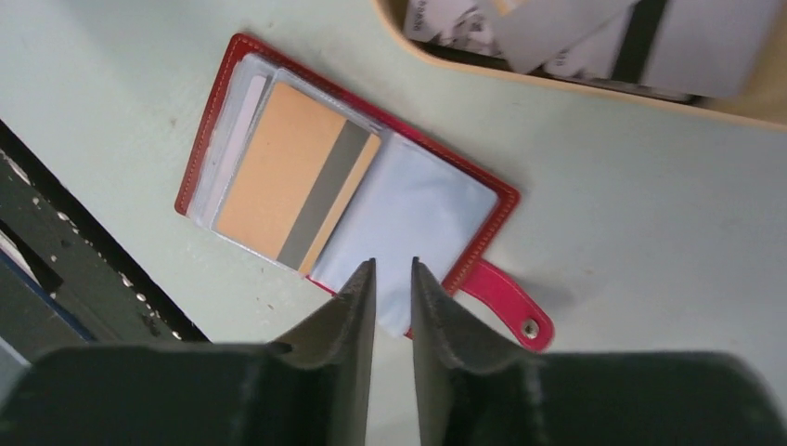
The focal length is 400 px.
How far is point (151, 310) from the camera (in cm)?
25.8
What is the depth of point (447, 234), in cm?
20.6
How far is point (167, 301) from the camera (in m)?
0.257
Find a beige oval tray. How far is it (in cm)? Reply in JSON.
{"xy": [758, 107], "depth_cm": 14.8}
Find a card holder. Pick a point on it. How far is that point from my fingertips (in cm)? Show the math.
Where the fingertips would meet: at (392, 268), depth ~ 14.9 cm
Card holder: at (310, 169), depth ~ 19.3 cm
Ahead = object depth - fingertip depth = 19.3 - 14.9 = 4.4 cm
Right of the fingertips ~ -4.0 cm
Down from the fingertips ~ -4.3 cm
Distance = sqrt(ahead**2 + right**2 + down**2) = sqrt(4.4**2 + (-4.0)**2 + (-4.3)**2) = 7.3 cm
